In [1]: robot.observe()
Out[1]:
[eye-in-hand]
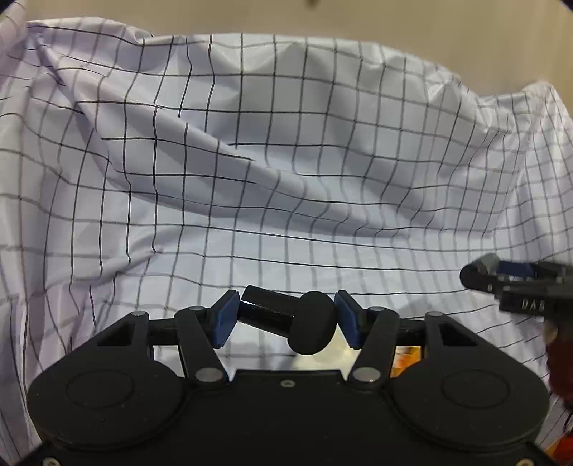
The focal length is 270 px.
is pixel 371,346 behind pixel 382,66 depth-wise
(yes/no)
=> No
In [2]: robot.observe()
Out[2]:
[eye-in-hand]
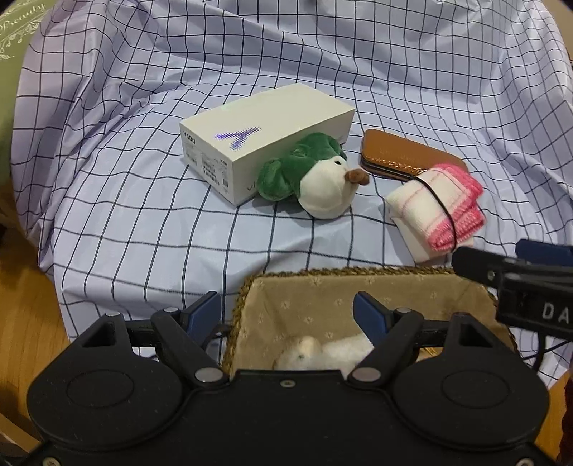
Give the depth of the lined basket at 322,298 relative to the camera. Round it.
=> 9 inches
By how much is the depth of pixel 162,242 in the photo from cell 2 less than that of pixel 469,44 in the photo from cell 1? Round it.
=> 2 inches
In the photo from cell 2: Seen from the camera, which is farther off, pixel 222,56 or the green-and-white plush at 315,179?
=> Pixel 222,56
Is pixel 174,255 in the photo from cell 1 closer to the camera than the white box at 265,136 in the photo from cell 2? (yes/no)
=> No
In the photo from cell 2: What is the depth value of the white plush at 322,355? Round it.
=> 8 inches
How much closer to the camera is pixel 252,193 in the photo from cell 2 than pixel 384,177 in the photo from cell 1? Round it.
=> 3 inches
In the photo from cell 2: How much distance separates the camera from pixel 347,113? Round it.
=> 11 inches
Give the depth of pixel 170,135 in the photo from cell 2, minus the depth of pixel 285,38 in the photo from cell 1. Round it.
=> 3 inches
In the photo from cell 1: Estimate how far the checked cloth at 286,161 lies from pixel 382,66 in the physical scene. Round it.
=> 6 inches
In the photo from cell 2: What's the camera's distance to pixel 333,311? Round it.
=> 9 inches
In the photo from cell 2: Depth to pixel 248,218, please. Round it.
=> 10 inches
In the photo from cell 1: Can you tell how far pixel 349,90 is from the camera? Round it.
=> 10 inches
